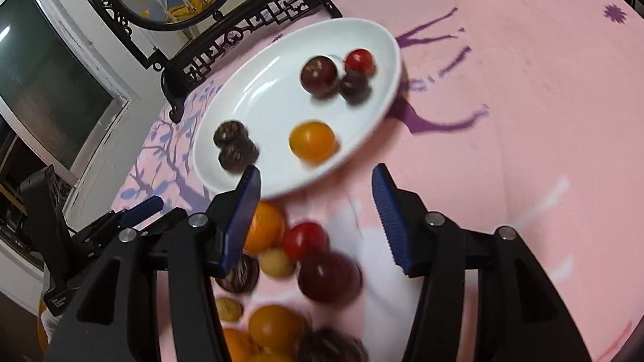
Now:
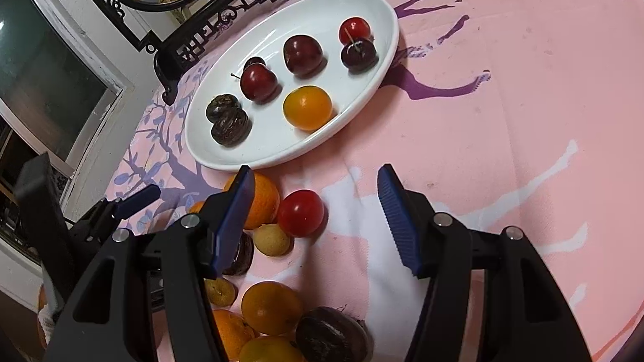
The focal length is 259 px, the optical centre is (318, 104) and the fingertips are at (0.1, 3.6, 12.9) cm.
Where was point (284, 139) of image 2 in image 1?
[290, 170]
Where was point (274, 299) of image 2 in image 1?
[278, 318]
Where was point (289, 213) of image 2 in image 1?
[294, 241]
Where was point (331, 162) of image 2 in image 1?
[334, 193]
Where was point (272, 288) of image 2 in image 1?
[276, 309]
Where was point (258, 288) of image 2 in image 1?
[263, 308]
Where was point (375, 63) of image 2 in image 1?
[378, 96]
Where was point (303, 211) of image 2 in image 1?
[307, 239]
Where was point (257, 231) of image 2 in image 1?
[263, 254]
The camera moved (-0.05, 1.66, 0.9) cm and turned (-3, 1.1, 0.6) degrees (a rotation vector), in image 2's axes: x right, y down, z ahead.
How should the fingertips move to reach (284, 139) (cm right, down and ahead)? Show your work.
In image 1: (290, 170)
Lens distortion: too large to triangulate
Estimated depth: about 21.9 cm
Right of the camera = (x - centre x) * depth / focal length = (284 - 318) * 21.9 / 259 = -2.9 cm
Down from the camera = (y - centre y) * depth / focal length = (139 - 104) * 21.9 / 259 = 3.0 cm
Offset = (right, down, depth) - fingertips = (-2.9, 3.0, 21.9) - (0.1, 3.6, 12.9) = (-3.0, -0.6, 9.0) cm
Is that point where the fingertips would close? no
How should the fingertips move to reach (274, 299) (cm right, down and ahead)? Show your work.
In image 1: (278, 318)
Lens distortion: too large to triangulate
Estimated depth: about 11.2 cm
Right of the camera: about -2.4 cm
Down from the camera: about 10.9 cm
Offset = (right, down, depth) - fingertips = (-2.4, 10.9, 11.2) - (0.1, 3.6, 12.9) = (-2.5, 7.3, -1.7) cm
Is that point where the fingertips would close? no
